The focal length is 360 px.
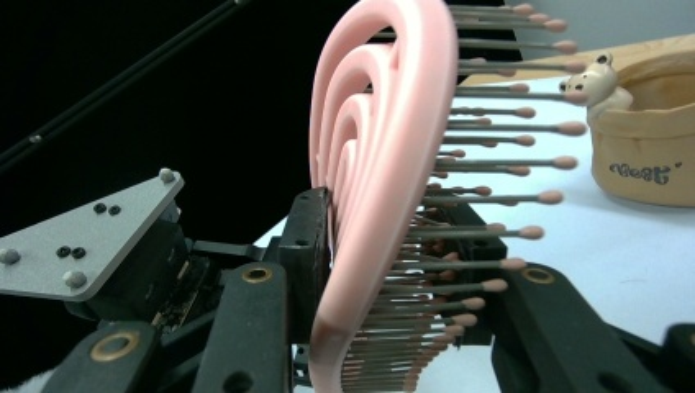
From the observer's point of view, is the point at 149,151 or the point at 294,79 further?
the point at 294,79

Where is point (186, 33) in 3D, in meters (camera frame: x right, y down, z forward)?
(-0.502, -0.509, 1.108)

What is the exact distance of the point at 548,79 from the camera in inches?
18.19

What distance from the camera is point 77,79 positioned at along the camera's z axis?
100.2cm

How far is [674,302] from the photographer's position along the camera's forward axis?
0.623 feet

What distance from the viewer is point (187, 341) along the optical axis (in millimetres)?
65

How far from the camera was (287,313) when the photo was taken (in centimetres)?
6.2

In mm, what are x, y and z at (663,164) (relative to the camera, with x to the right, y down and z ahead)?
(189, -19, 211)

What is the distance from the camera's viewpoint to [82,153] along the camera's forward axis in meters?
1.044

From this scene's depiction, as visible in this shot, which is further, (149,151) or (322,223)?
(149,151)

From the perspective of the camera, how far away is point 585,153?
1.027 feet

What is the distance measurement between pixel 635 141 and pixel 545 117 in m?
0.194

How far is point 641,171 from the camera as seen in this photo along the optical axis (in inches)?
8.73

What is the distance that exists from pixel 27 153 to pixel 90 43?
355mm

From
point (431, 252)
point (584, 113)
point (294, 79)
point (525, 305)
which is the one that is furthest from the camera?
point (294, 79)

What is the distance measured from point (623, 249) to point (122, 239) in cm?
27.8

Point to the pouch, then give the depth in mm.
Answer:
[648,156], 214 mm

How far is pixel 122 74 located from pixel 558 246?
120.0 cm
